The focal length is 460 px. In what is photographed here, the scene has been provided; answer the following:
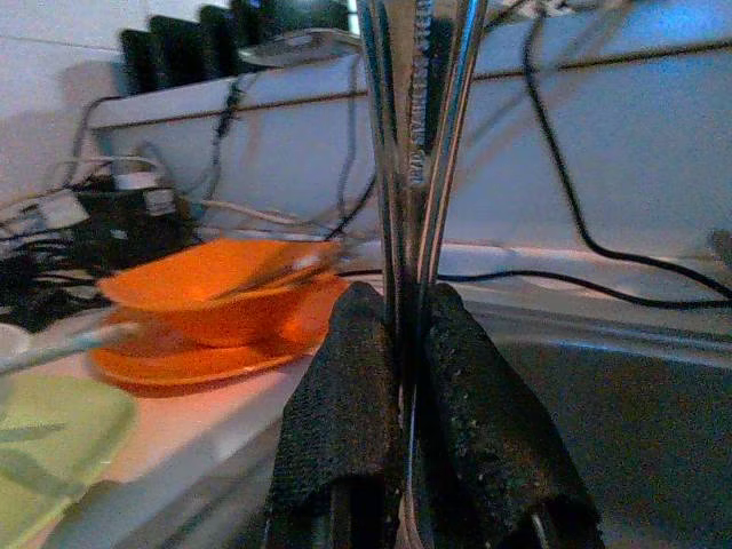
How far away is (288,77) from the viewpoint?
502mm

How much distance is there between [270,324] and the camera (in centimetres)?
36.2

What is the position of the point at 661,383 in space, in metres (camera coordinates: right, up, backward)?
(0.197, -0.077, -0.306)

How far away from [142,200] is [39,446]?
418 millimetres

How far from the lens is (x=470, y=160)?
43.3cm

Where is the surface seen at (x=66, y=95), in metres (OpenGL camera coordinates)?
(-0.460, 0.265, -0.705)

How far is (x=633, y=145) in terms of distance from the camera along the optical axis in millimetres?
357

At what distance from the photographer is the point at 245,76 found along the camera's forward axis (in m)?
0.53

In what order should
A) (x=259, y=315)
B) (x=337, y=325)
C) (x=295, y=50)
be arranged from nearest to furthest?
(x=337, y=325), (x=259, y=315), (x=295, y=50)

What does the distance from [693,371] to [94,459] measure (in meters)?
0.36

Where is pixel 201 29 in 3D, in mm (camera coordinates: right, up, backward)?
(-227, 329, -633)

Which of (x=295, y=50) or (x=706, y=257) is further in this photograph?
(x=295, y=50)

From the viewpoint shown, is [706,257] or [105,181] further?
[105,181]

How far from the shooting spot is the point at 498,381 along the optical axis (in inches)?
2.60

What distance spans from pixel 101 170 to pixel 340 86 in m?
0.42

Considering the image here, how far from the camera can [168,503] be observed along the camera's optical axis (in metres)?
0.23

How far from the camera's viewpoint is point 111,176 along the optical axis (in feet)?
2.07

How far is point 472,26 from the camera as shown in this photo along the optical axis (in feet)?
0.24

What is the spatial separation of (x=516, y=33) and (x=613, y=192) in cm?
15.0

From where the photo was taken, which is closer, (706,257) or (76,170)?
(706,257)

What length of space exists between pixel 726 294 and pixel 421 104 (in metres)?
0.37

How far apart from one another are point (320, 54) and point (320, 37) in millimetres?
22

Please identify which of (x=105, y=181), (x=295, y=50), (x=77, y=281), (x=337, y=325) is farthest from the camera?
(x=105, y=181)
